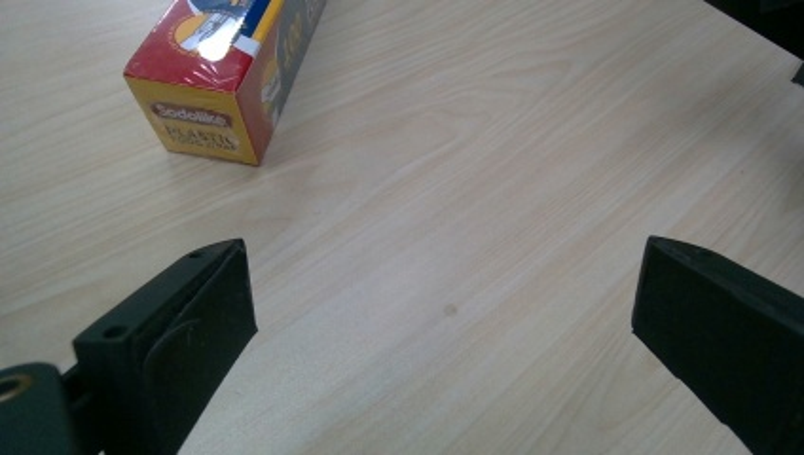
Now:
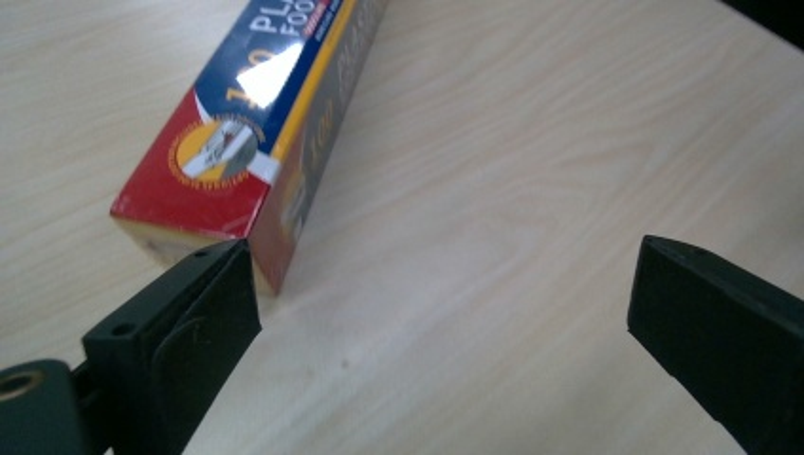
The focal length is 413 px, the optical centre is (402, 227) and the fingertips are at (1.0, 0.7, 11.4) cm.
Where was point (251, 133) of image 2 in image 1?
[234, 22]
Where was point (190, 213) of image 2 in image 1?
[189, 73]
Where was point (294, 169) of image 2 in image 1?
[271, 57]
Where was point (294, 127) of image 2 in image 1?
[270, 20]
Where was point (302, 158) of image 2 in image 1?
[277, 52]
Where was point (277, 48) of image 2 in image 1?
out of view
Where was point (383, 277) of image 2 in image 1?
[346, 153]
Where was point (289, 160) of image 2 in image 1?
[266, 44]
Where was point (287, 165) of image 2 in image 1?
[264, 48]
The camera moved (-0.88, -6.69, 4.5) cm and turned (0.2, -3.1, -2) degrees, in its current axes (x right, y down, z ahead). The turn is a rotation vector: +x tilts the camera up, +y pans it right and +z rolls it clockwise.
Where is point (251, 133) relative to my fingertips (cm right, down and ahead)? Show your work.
Match in image 1: (234, 22)
Lens distortion: small
Corrected for the turn = (234, 22) rotated by (-0.2, 3.1, 2) degrees = (267, 23)
Disparity in y = 23 - 133 = -110 px
Pixels from centre = 23 - 227 = -204 px
Depth = (focal length * move down - pixels from centre * move ahead) / disparity = (413 * (-6.69) - (-204) * 4.5) / (-110) = (-2762.97 - (-918)) / (-110) = -1844.97 / (-110) = 16.8 cm
Right of the camera = (x - centre x) * depth / focal length = (251 - 402) * 16.8 / 413 = -6.1 cm
Down from the camera = (y - centre y) * depth / focal length = (133 - 227) * 16.8 / 413 = -3.8 cm
Offset = (right, down, depth) - fingertips = (-6.1, -3.8, 16.8) - (1.0, 0.7, 11.4) = (-7.1, -4.5, 5.4) cm
If I closed now, would that point be between the fingertips? no
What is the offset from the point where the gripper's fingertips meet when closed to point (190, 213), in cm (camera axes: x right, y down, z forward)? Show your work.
Match in image 1: (189, 73)
Lens distortion: small
Corrected for the turn = (189, 73) rotated by (-0.2, 3.1, 2) degrees = (222, 72)
Disparity in y = 72 - 213 = -141 px
Pixels from centre = 72 - 227 = -155 px
Depth = (focal length * move down - pixels from centre * move ahead) / disparity = (413 * (-6.69) - (-155) * 4.5) / (-141) = (-2762.97 - (-697.5)) / (-141) = -2065.47 / (-141) = 14.6 cm
Right of the camera = (x - centre x) * depth / focal length = (190 - 402) * 14.6 / 413 = -7.5 cm
Down from the camera = (y - centre y) * depth / focal length = (213 - 227) * 14.6 / 413 = -0.5 cm
Offset = (right, down, depth) - fingertips = (-7.5, -0.5, 14.6) - (1.0, 0.7, 11.4) = (-8.5, -1.2, 3.2) cm
If I closed now, would that point be between the fingertips? no
